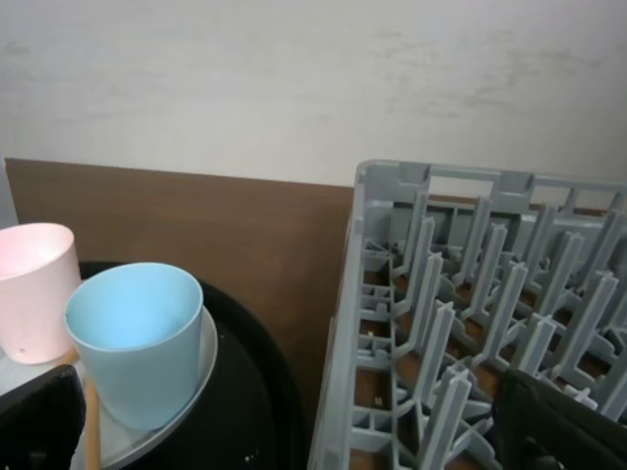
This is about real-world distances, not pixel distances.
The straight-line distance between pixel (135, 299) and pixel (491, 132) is 19.5 in.
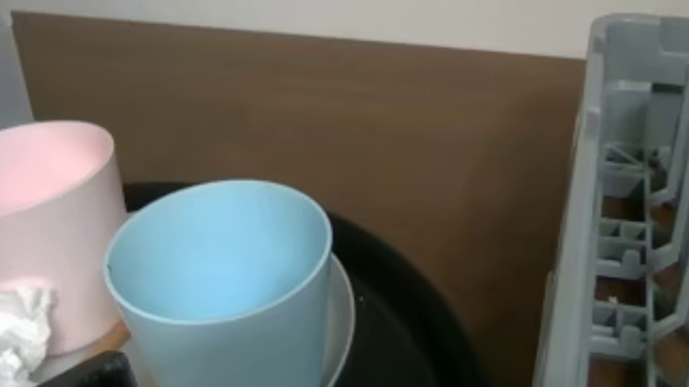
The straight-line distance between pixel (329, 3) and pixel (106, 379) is 23.0 in.
